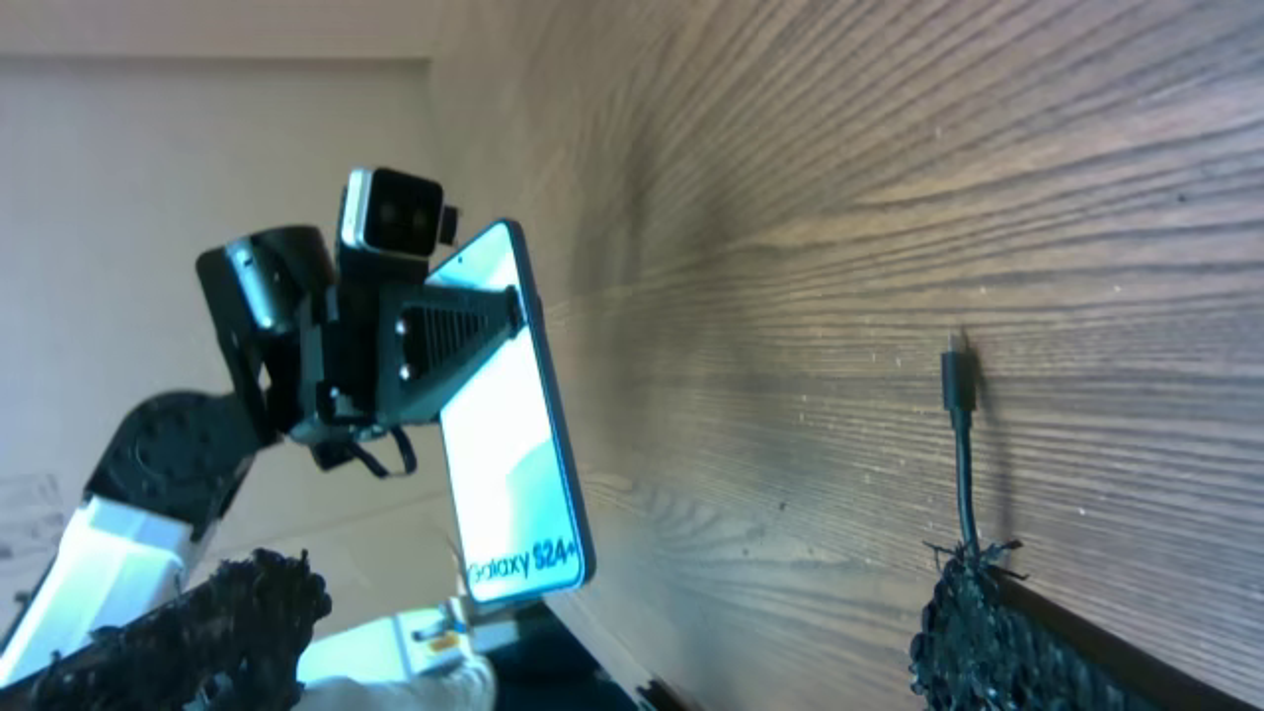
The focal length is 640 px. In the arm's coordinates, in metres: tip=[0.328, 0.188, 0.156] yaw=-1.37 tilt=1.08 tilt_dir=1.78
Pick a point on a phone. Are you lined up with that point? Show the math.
Phone: at (506, 443)
Where the gripper would land, going straight down: (1197, 362)
Offset right in the picture ≈ -0.159 m
Offset up in the picture ≈ -0.075 m
Picture right, in the arm's axes = (cos(yaw), sin(yaw)) = (cos(-1.37), sin(-1.37)) = (0.199, -0.980)
Picture up, in the arm's axes = (-sin(yaw), cos(yaw)) = (0.980, 0.199)
Move = offset right · picture right + offset up · picture up = -0.159 · (0.199, -0.980) + (-0.075) · (0.980, 0.199) = (-0.105, 0.141) m
New position = tip + move = (0.328, 0.188) + (-0.105, 0.141) = (0.223, 0.329) m
Distance to move = √((-0.105)² + 0.141²) = 0.176 m
Lined up (within 0.02 m)? 0.176 ≥ 0.02, so no
